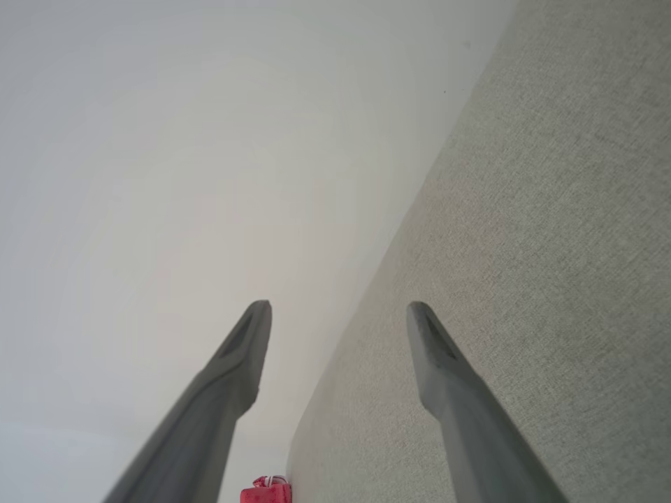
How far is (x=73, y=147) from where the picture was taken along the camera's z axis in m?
0.57

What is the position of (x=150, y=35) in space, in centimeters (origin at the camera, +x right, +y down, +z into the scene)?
(-25.4, -29.7, 48.7)

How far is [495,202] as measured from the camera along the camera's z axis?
232 mm

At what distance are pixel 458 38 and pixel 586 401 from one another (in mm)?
500

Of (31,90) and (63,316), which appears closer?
(31,90)

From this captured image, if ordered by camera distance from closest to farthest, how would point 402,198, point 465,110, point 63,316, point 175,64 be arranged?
point 465,110 → point 175,64 → point 402,198 → point 63,316

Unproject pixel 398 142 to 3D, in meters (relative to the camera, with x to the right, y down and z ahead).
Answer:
(0.101, -0.172, 0.563)

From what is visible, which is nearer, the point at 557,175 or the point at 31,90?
the point at 557,175

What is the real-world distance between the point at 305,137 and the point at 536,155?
407 millimetres

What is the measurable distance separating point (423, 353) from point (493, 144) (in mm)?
220

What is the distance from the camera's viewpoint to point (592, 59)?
188 mm

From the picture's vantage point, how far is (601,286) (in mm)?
146

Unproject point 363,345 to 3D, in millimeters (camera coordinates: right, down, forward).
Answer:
(34, 112, 401)

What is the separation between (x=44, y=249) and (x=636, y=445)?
882 mm

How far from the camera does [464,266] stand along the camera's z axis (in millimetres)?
243

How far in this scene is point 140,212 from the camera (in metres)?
0.63

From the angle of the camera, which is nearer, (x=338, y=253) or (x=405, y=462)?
(x=405, y=462)

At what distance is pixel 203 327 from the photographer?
2.578 ft

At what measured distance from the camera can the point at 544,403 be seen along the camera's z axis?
155 mm

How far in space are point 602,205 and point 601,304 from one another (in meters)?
0.05

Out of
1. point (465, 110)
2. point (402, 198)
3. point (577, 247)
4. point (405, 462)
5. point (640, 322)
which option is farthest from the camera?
point (402, 198)

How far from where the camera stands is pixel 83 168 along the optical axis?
0.58 meters

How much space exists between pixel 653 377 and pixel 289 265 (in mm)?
612
